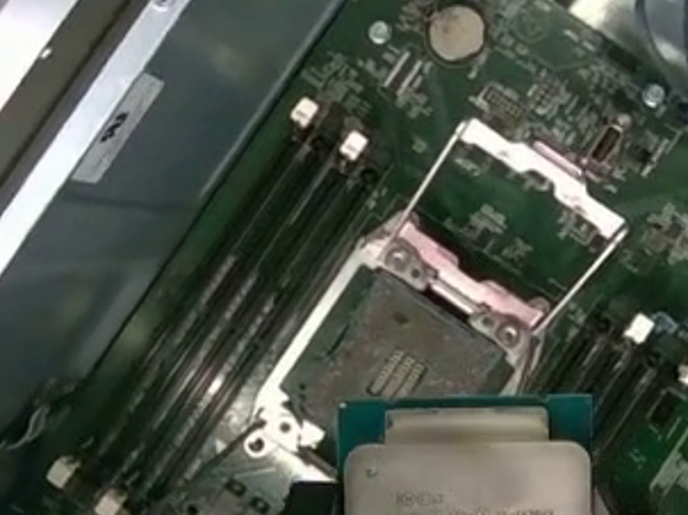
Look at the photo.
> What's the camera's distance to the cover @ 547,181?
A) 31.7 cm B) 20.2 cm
A
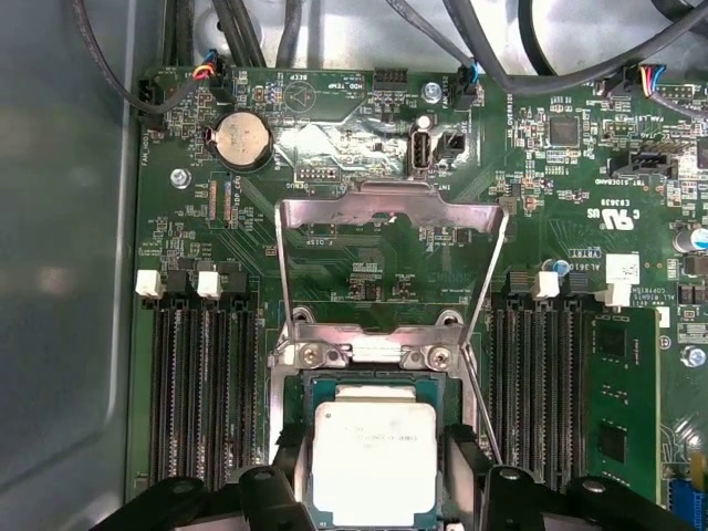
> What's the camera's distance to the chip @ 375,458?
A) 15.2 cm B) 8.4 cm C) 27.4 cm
A
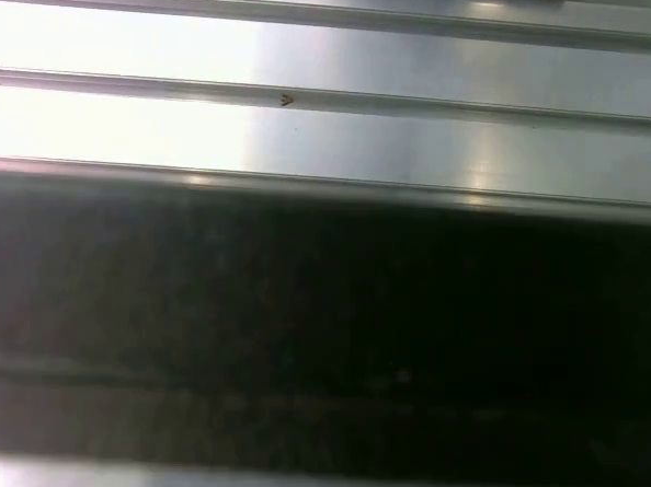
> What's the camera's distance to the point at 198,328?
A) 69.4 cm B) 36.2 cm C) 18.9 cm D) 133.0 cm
C
